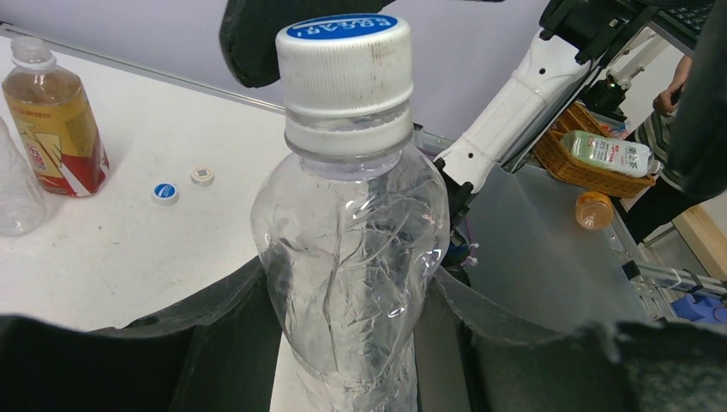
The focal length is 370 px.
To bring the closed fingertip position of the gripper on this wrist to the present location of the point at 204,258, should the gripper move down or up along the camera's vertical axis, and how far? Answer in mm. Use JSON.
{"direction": "down", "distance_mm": 43}

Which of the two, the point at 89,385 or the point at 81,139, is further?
the point at 81,139

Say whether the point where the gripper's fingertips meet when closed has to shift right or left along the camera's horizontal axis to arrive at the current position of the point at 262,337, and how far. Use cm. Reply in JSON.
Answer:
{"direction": "left", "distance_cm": 2.3}

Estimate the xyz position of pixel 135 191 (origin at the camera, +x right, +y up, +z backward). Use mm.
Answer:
(-298, 25, -487)

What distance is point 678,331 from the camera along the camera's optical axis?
3.4 cm

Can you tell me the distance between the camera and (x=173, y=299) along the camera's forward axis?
418 millimetres

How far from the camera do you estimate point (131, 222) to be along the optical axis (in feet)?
1.503

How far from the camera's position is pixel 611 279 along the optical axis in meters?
0.704

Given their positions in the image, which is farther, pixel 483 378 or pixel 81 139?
pixel 81 139

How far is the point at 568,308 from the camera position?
24.31 inches

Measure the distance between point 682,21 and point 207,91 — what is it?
2.639 ft

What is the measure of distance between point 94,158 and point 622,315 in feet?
2.781

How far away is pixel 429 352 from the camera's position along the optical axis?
97 millimetres

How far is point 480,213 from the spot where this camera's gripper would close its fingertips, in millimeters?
595

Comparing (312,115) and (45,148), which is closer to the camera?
(312,115)

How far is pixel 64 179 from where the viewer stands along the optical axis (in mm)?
427

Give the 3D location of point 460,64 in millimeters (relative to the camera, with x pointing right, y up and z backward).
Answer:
(186, 273, -692)

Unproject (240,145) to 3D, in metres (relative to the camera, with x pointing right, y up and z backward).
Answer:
(-0.197, 0.106, -0.602)

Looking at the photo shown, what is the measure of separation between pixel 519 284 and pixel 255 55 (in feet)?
2.044

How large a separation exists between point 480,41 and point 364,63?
681mm

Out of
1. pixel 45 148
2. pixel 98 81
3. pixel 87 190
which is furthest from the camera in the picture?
pixel 98 81

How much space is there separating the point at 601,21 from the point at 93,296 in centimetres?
60.7

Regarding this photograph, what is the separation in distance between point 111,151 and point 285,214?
539 mm

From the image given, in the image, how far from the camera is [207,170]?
54.1 centimetres

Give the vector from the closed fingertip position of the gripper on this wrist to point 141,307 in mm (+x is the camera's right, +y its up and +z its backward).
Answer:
(-235, -89, -252)

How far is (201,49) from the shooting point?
66.9cm

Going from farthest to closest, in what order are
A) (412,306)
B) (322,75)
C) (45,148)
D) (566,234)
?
(566,234) → (45,148) → (412,306) → (322,75)
